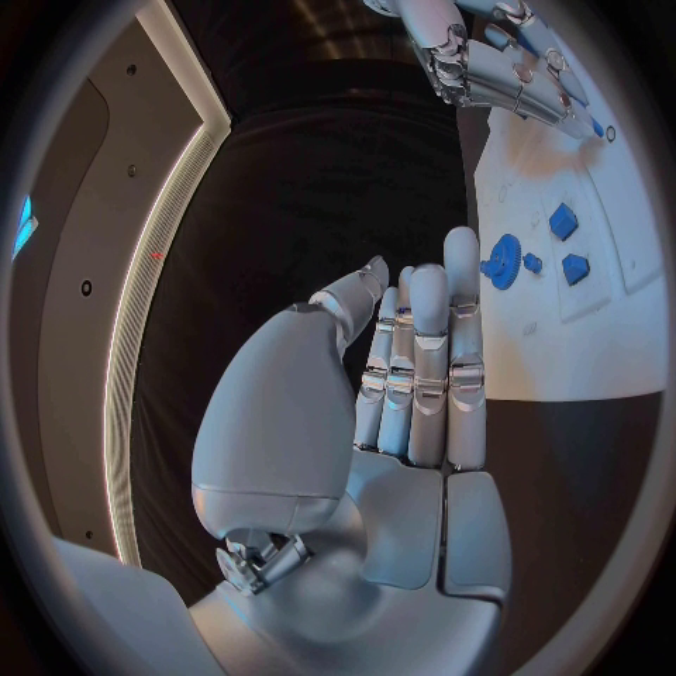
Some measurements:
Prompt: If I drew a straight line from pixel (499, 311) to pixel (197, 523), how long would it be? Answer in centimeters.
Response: 125.4

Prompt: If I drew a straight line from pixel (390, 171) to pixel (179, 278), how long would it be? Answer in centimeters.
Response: 123.9

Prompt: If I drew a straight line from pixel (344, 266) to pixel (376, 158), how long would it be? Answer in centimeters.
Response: 44.6

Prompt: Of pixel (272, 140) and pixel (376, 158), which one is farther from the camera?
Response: pixel (272, 140)

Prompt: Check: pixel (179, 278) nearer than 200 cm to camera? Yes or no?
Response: yes

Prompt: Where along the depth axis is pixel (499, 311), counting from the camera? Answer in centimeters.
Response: 20.9

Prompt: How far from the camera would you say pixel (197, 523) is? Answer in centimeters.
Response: 61.0

